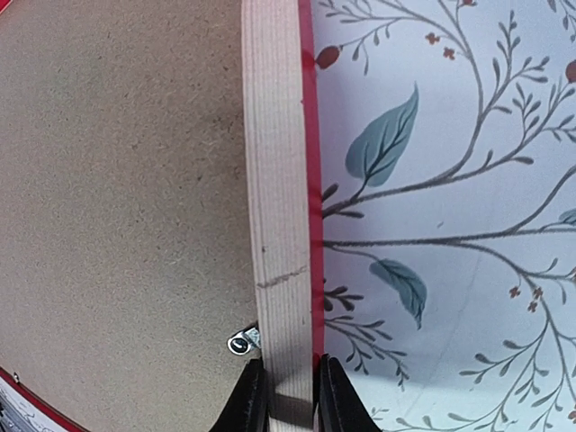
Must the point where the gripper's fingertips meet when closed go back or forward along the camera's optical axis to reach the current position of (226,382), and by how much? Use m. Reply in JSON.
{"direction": "forward", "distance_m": 0.018}

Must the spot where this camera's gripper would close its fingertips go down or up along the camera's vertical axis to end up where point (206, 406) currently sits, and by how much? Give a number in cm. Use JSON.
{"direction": "down", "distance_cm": 3.4}

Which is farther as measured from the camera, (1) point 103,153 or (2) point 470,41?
(1) point 103,153

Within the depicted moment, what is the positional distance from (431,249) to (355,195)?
29 millimetres

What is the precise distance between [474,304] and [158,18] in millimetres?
151

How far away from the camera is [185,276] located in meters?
0.107

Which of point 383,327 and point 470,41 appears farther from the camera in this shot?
point 383,327

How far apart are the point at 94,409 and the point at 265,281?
0.181 meters

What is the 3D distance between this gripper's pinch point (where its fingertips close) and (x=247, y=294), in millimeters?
31

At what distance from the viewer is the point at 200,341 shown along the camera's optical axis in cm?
11.0

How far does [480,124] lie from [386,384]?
0.093m

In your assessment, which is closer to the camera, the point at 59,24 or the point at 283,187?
the point at 283,187

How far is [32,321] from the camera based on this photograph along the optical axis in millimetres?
149

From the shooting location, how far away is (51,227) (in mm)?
125

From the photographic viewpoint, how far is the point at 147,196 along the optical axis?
10.5 centimetres

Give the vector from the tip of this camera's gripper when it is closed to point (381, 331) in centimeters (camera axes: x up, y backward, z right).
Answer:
(1.4, 0.0, 2.9)

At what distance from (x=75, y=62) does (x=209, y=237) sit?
0.354 ft

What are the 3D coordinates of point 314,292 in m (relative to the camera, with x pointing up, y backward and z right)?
(-0.023, -0.086, 0.007)

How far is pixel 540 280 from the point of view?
0.077 metres

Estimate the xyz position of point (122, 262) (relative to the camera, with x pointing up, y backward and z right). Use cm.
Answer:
(-2.0, -11.4, -6.9)

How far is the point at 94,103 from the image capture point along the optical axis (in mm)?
106

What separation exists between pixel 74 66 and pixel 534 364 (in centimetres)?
23.2

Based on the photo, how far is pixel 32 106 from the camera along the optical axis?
0.392ft

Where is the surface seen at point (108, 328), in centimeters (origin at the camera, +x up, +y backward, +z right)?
(-5.6, -12.4, -8.8)

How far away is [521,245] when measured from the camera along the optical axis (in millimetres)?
77
